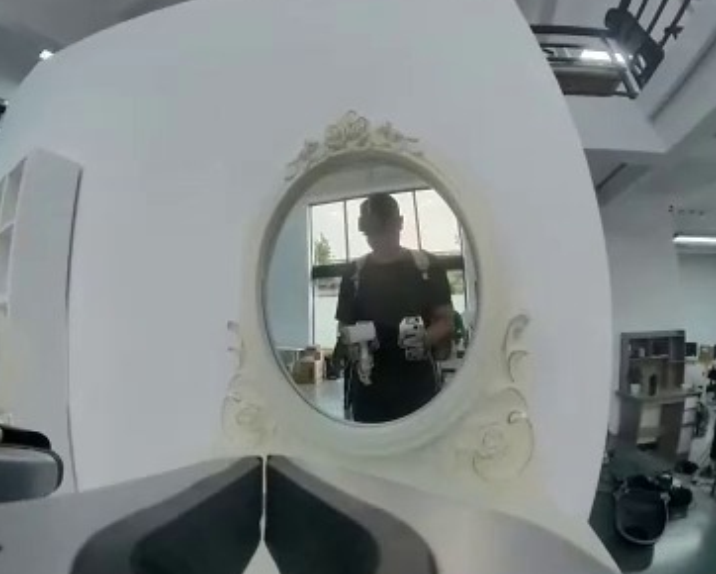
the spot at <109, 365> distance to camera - 73.2 centimeters
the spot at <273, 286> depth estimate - 65.5 centimeters
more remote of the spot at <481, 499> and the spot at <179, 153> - the spot at <179, 153>
